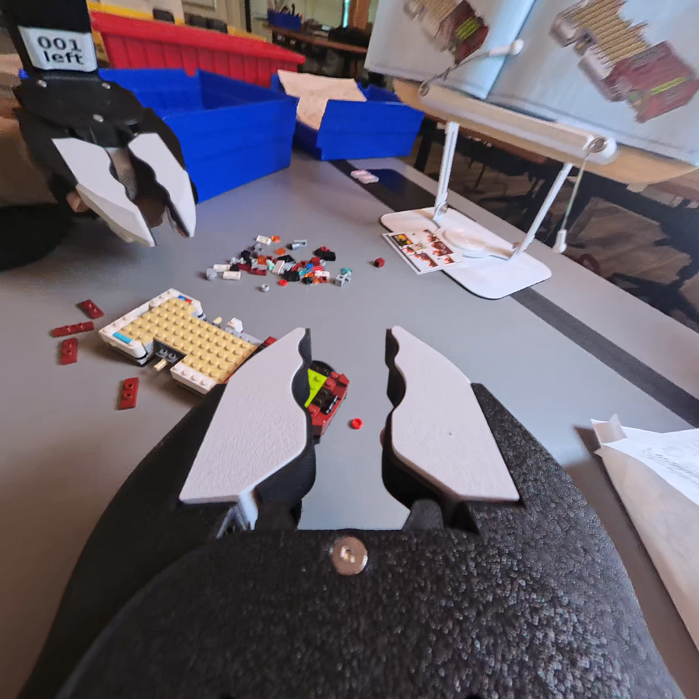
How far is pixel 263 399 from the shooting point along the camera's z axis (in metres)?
0.09

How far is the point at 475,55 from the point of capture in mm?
286

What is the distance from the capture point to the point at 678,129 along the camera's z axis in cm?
22.8

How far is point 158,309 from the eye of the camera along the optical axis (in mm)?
235

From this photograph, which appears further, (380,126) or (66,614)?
(380,126)

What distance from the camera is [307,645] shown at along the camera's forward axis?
1.58 inches

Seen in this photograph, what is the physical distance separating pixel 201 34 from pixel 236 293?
0.91 metres

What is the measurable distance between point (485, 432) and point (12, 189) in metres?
0.44

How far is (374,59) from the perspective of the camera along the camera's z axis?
0.36 m

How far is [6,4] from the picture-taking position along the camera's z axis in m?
0.17

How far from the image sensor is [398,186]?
0.57m

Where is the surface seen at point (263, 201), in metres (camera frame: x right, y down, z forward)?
(-0.129, -0.222, 0.438)

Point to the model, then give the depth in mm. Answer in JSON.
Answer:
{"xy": [189, 336], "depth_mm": 220}

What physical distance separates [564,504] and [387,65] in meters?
0.48

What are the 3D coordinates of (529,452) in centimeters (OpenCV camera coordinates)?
(4.4, 2.5, 7.1)

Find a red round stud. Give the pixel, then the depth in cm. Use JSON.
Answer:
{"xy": [355, 423], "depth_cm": 21.4}

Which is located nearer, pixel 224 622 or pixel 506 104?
pixel 224 622

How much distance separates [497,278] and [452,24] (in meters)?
0.27

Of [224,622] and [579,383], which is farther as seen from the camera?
[579,383]
